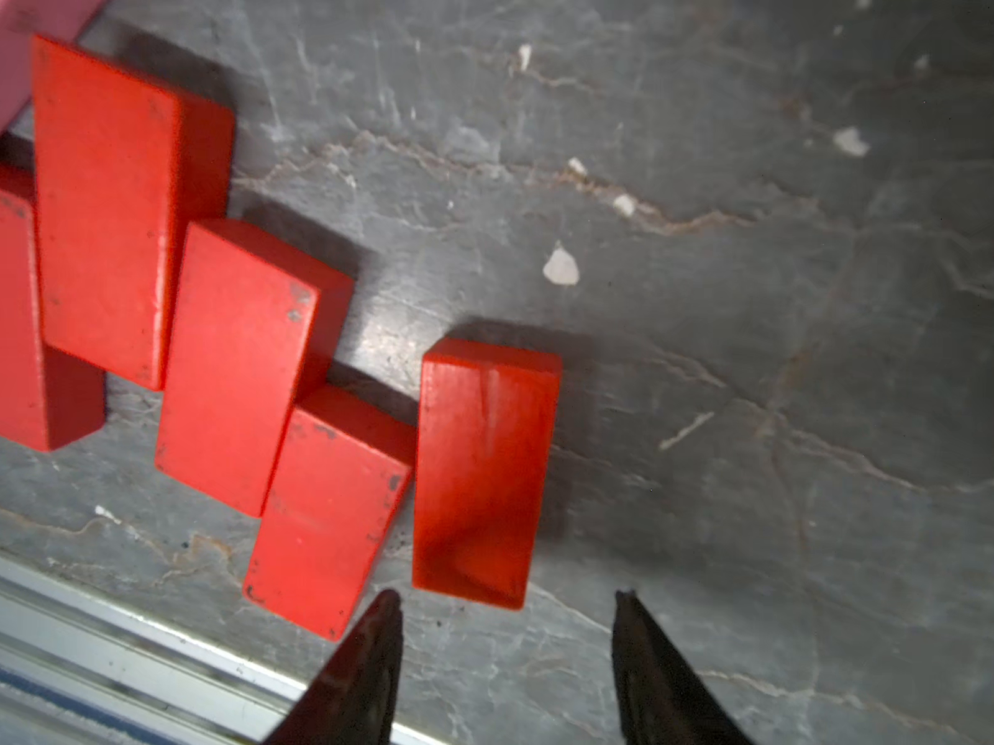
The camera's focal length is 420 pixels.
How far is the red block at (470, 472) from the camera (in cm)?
9.1
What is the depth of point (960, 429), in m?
0.089
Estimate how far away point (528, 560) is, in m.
0.096
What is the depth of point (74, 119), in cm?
7.8
